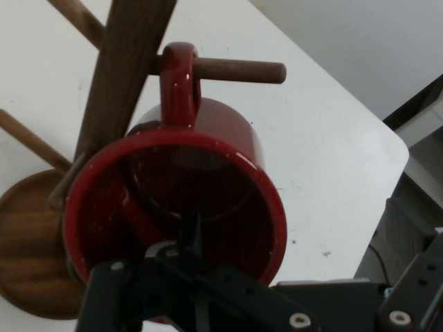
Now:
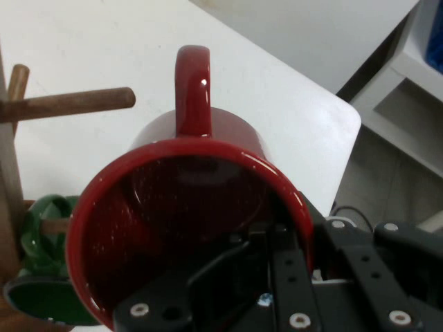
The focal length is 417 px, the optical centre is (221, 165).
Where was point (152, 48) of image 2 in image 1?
[220, 50]
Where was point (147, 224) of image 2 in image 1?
[255, 201]
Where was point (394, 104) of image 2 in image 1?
[427, 149]
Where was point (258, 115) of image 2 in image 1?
[311, 131]
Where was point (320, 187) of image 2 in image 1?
[363, 212]
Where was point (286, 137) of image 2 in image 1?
[335, 157]
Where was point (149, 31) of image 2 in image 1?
[219, 33]
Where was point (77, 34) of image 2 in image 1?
hidden
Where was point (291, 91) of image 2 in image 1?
[344, 114]
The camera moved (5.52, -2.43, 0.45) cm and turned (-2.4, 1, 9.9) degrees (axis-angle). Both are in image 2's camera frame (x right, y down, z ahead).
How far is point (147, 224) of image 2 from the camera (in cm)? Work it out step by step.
Match in image 1: (255, 201)
Lens distortion: small
Without the rotation = (255, 201) rotated by (2.4, -1, -9.9) degrees = (252, 178)
Parallax in x = 252 - 147 = 105 px
Pixels from centre = 252 - 221 = 31 px
Depth = (focal length * move right - pixels from centre * move ahead) / parallax = (417 * 5.52 - 31 * 0.45) / 105 = (2301.84 - 13.95) / 105 = 2287.89 / 105 = 21.8 cm
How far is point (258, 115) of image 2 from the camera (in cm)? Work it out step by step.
Match in image 1: (311, 131)
Lens distortion: small
Without the rotation = (311, 131) rotated by (2.4, -1, -9.9) degrees = (295, 99)
Parallax in x = 295 - 258 = 37 px
Pixels from centre = 295 - 221 = 74 px
Depth = (focal length * move right - pixels from centre * move ahead) / parallax = (417 * 5.52 - 74 * 0.45) / 37 = (2301.84 - 33.3) / 37 = 2268.54 / 37 = 61.3 cm
